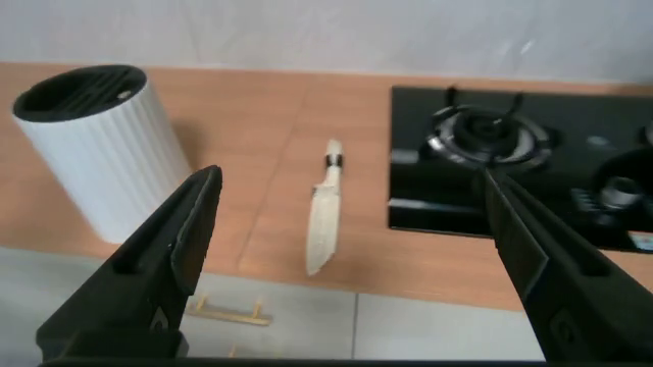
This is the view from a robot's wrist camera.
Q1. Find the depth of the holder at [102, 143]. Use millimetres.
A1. 370 millimetres

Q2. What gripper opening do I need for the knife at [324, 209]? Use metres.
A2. 0.042 metres

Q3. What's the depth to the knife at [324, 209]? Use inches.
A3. 18.5 inches

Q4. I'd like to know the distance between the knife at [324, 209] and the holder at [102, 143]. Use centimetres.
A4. 28.0 centimetres

